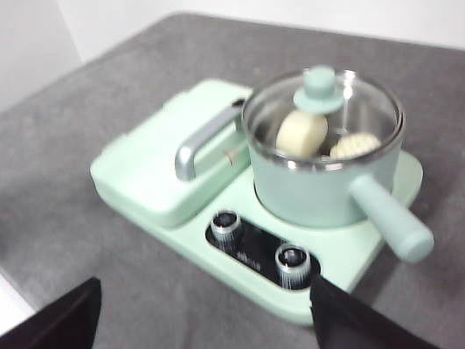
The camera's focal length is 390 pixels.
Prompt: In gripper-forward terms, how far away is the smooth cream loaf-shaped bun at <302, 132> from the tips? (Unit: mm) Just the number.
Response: 319

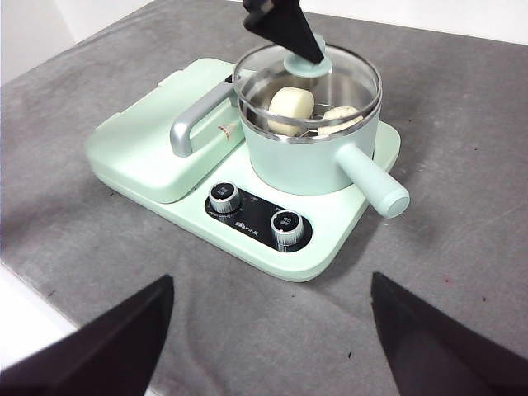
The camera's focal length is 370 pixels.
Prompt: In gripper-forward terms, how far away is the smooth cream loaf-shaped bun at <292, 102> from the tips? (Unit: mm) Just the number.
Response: 329

